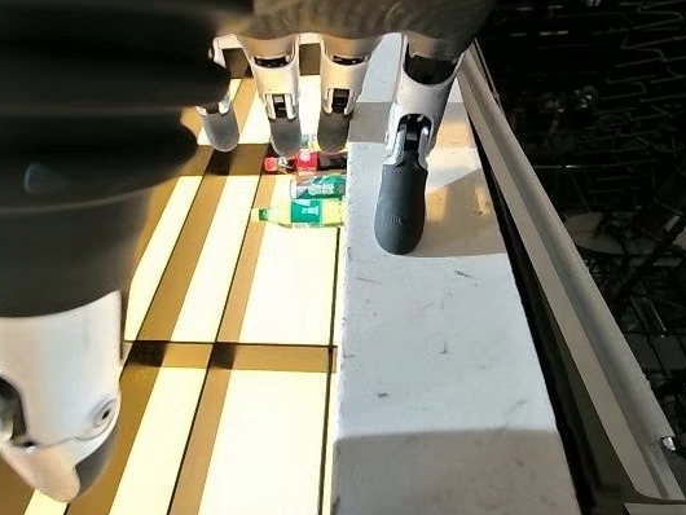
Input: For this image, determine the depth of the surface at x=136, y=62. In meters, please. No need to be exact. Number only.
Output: 0.06
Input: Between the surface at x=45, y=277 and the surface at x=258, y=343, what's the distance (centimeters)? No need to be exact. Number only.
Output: 52
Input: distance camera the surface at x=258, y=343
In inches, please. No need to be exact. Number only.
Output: 22
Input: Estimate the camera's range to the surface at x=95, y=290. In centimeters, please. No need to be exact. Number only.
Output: 7
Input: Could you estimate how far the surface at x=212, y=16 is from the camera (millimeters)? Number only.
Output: 64
